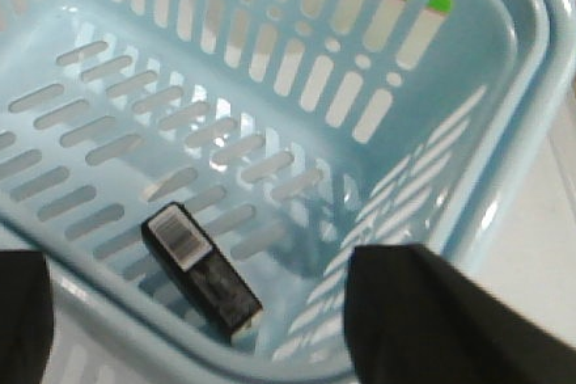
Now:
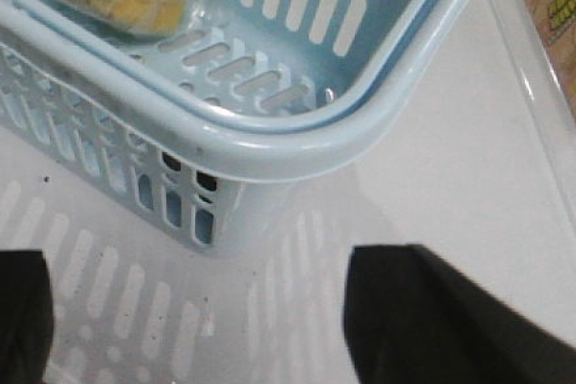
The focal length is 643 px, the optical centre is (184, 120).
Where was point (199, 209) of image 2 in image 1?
hidden
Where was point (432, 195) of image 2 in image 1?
hidden
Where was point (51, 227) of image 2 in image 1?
hidden
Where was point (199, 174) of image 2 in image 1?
hidden
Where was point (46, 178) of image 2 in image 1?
hidden
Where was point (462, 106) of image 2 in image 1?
hidden
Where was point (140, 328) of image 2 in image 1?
out of view
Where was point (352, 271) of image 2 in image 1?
on the gripper
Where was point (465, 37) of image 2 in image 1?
hidden
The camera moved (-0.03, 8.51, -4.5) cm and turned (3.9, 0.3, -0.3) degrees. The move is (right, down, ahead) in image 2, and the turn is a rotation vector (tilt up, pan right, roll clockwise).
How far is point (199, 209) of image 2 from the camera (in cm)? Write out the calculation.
Match in image 1: hidden, so can't triangulate
Estimated depth ~ 32.8 cm
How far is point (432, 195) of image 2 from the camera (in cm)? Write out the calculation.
Match in image 1: hidden, so can't triangulate
Estimated depth ~ 42.0 cm
